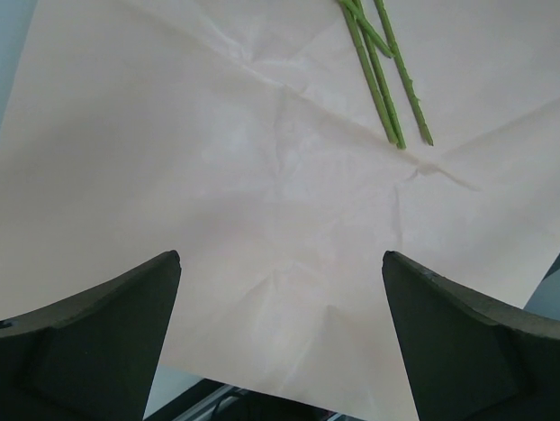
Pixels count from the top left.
As far as I can tell, point (165,282) is 0.132 metres from the camera.
distance from point (245,326) to point (385,41) is roughly 0.289 metres
Point (322,311) lies at a distance from point (194,392) of about 0.160 metres.
Along the viewing axis, point (245,326) lies beyond point (385,41) by 0.063 metres.
